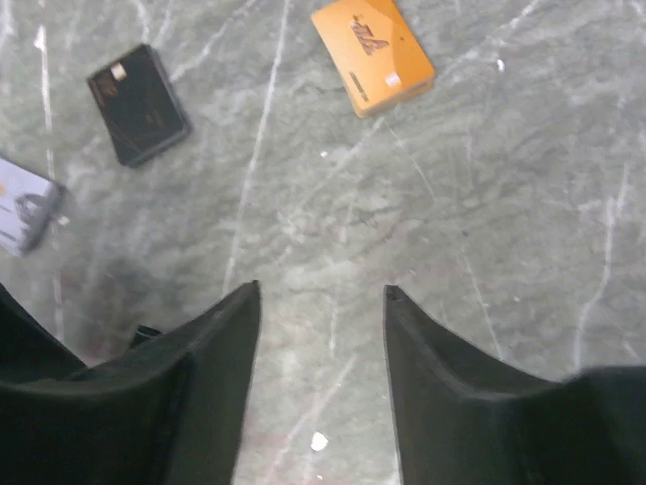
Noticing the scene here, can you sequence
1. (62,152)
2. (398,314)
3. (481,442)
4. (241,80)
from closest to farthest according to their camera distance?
(481,442)
(398,314)
(241,80)
(62,152)

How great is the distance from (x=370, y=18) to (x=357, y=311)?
198 mm

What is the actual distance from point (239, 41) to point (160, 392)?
12.50 inches

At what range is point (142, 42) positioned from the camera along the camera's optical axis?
0.351 meters

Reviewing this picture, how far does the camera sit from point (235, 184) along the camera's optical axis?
0.310 m

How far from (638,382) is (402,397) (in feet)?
0.247

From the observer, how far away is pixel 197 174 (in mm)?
318

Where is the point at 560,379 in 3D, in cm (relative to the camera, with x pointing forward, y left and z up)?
(24.4, -13.3, -7.7)

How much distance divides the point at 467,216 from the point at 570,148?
0.249 ft

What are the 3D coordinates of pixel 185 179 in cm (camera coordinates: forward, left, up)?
(31.9, 9.8, 4.5)

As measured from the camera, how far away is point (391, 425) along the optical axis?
259 millimetres

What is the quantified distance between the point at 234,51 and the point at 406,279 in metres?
0.210

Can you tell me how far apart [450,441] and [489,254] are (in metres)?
0.222

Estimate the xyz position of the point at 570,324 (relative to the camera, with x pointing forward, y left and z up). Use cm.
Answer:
(24.8, -14.2, -4.7)

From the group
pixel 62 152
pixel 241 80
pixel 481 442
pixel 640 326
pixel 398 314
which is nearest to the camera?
pixel 481 442

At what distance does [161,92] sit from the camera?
1.077 feet

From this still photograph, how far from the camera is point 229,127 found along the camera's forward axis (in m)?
0.320

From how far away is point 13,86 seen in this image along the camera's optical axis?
1.217 feet

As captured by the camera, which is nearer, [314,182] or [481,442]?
[481,442]

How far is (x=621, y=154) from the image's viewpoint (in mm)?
259

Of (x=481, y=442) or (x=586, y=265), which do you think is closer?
(x=481, y=442)

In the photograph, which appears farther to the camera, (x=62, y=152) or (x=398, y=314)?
(x=62, y=152)

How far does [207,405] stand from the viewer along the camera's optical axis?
0.300 feet
